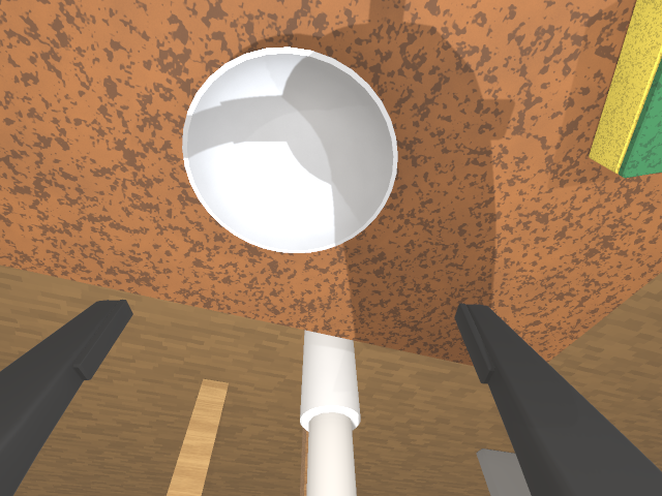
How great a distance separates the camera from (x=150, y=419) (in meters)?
2.12

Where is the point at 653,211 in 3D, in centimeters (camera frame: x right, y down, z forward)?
(29.3, -3.3, 29.8)

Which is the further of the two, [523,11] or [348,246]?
[348,246]

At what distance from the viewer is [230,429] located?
87.59 inches

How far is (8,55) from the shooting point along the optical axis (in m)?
0.21

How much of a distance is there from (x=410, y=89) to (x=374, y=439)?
8.614ft

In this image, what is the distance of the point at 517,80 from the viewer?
230 millimetres

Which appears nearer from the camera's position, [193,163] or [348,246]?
[193,163]

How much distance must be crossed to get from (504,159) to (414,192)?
0.07 metres

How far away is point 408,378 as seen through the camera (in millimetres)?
1905

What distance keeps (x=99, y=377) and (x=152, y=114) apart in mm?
2133

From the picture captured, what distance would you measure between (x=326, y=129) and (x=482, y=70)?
0.12 m

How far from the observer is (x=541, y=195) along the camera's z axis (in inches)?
11.24

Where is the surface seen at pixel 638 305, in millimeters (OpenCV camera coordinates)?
(1478, 276, 1572)

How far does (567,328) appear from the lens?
39.5 centimetres

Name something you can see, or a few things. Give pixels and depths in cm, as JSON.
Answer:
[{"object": "bowl", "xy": [290, 150], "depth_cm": 25.2}]

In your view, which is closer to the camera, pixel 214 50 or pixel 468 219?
pixel 214 50

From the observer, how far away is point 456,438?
2390 millimetres
